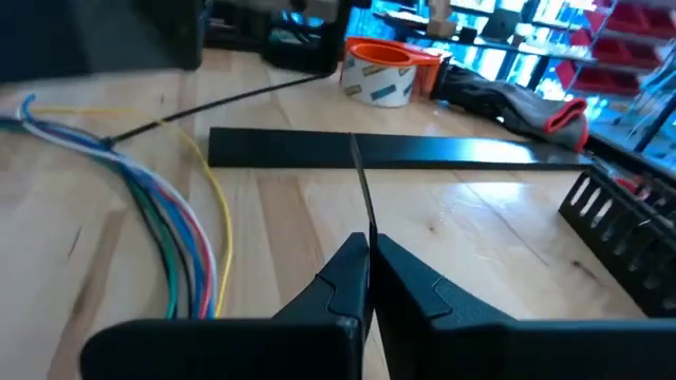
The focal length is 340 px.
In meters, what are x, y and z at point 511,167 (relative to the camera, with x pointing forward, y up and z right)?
(0.334, 0.022, 0.170)

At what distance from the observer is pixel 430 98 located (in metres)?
0.479

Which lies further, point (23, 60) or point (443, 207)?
point (443, 207)

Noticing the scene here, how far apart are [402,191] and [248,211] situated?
0.120m

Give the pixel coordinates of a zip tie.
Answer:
[365,194]

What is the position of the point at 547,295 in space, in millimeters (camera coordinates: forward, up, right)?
(200, -62, 123)

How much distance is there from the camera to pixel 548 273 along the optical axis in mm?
216

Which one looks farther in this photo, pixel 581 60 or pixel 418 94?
pixel 581 60

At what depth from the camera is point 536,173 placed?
34.0 centimetres

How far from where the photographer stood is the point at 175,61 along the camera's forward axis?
125mm

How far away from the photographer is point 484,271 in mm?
208

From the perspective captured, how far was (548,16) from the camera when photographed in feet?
11.595

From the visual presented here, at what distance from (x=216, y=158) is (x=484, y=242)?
0.199 meters

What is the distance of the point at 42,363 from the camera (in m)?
0.126

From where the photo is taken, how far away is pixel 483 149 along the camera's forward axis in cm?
34.9

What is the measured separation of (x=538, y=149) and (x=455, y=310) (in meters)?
0.379

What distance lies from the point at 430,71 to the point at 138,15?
0.396m

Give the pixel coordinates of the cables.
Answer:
(187, 238)
